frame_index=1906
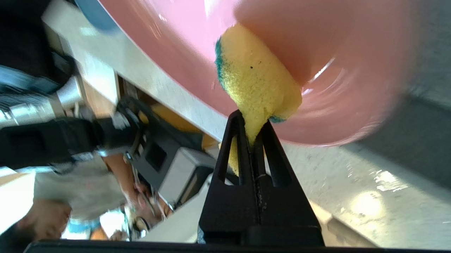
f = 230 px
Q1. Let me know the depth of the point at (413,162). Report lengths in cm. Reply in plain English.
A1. The point at (413,162) sits about 21.5 cm away.

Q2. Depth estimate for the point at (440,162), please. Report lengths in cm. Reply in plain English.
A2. Somewhere near 20.4 cm.

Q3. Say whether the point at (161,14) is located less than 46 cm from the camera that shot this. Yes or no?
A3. Yes.

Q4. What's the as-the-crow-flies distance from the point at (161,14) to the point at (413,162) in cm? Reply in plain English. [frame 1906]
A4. 26.7 cm

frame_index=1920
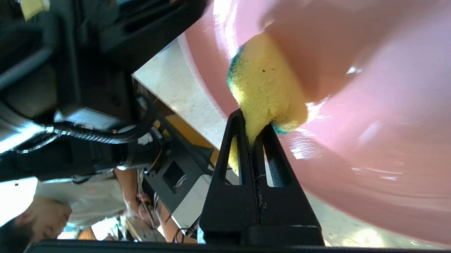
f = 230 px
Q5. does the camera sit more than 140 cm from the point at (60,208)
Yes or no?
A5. No.

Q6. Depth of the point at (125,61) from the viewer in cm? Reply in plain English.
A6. Looks like 14.8 cm.

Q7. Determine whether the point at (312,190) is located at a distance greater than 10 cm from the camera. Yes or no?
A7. Yes.

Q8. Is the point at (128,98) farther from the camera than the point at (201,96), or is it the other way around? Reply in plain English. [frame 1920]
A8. the point at (201,96)

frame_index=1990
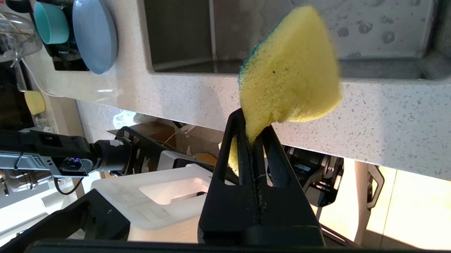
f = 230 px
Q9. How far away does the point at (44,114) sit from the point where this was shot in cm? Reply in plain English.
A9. Somewhere near 115.9 cm.

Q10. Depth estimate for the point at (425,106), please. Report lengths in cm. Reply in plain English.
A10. About 23.2 cm.

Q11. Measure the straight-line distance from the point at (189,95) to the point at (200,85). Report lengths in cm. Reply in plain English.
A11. My estimate is 3.8 cm.

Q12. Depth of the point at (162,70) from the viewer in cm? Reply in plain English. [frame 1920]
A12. About 44.5 cm from the camera.

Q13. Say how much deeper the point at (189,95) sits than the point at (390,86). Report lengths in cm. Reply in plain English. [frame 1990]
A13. Close to 20.4 cm.

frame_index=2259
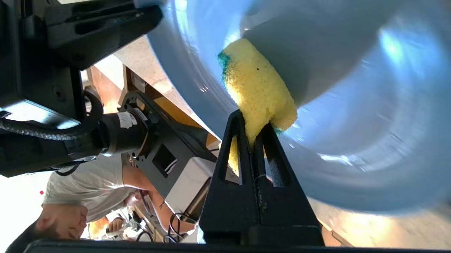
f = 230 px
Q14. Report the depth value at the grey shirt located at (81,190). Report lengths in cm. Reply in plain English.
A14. Its depth is about 94.4 cm.

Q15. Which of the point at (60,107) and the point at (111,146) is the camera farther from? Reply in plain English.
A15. The point at (111,146) is further.

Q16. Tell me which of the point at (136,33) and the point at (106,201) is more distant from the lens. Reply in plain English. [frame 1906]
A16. That's the point at (106,201).

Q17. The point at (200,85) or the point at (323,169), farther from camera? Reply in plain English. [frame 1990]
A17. That's the point at (323,169).

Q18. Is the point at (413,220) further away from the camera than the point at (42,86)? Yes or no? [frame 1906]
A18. Yes.

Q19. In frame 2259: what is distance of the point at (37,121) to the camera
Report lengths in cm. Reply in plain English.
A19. 15.1 cm, roughly.

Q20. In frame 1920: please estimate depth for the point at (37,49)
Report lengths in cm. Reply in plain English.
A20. Roughly 12.8 cm from the viewpoint.

